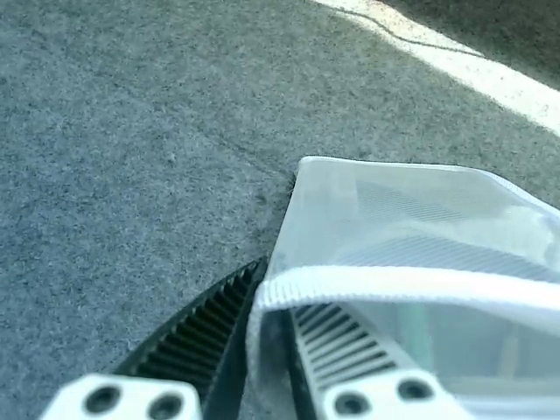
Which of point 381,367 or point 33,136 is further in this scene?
point 33,136

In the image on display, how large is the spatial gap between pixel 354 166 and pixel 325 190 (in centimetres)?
3.3

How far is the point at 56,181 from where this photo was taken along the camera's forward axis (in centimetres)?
28.3

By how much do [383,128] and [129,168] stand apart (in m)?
0.197

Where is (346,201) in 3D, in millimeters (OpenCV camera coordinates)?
(47, -6, 278)

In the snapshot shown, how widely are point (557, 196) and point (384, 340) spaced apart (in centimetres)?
28.6

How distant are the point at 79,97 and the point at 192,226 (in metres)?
0.138

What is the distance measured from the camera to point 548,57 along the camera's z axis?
0.345 metres

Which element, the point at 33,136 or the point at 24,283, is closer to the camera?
the point at 24,283

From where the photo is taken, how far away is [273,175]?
294mm

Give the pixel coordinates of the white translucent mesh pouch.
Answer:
(411, 235)

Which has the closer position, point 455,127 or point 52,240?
point 52,240

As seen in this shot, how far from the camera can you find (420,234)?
0.893ft

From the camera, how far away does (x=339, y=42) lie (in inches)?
13.25

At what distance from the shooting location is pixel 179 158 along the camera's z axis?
0.966ft

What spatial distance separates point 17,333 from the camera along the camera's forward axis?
0.250 m

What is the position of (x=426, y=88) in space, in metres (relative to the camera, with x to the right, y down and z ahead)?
(0.121, -0.100, 0.327)

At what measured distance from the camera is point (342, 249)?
10.49 inches
